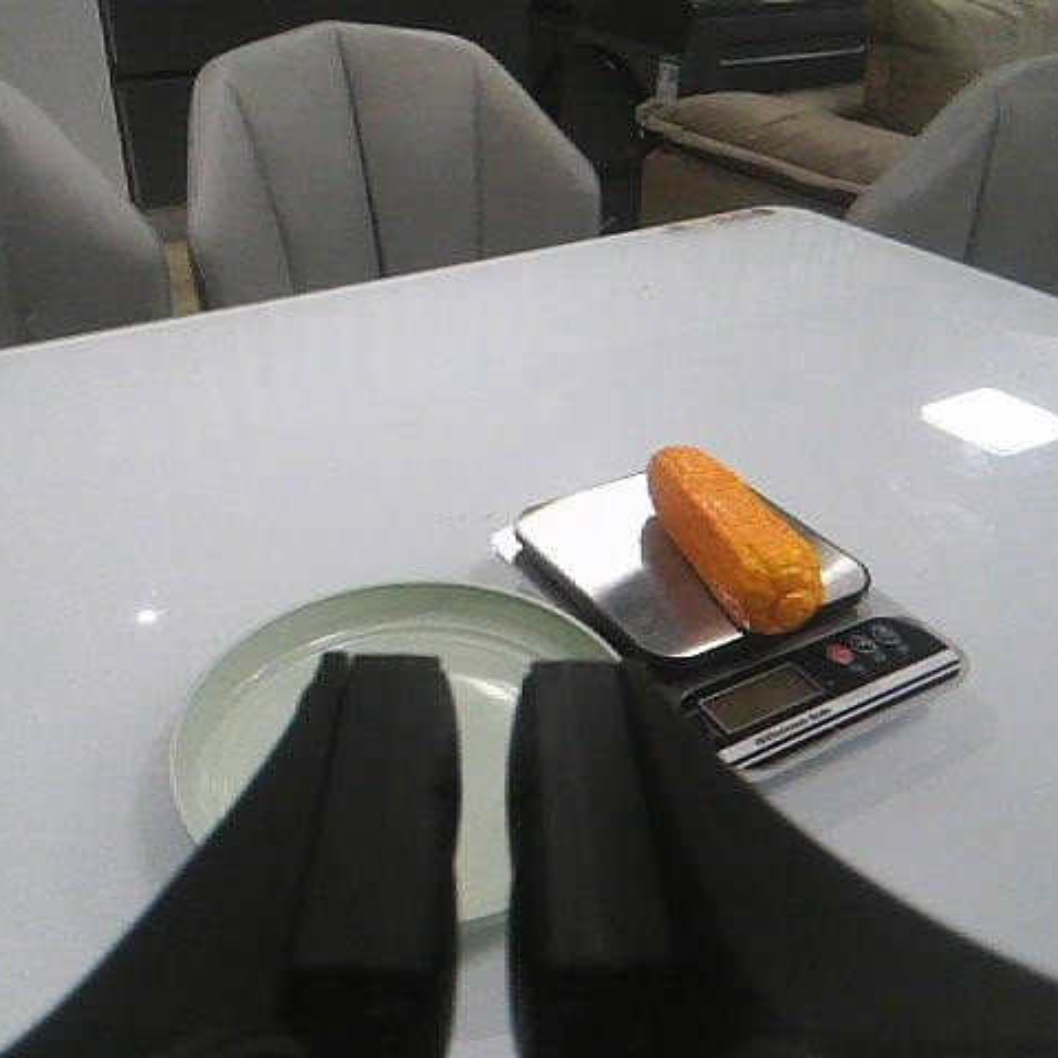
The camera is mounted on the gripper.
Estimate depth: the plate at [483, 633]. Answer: Roughly 52.5cm
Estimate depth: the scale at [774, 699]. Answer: Roughly 47.3cm
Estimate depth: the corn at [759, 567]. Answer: Roughly 47.1cm
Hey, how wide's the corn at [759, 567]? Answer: Roughly 4.5cm
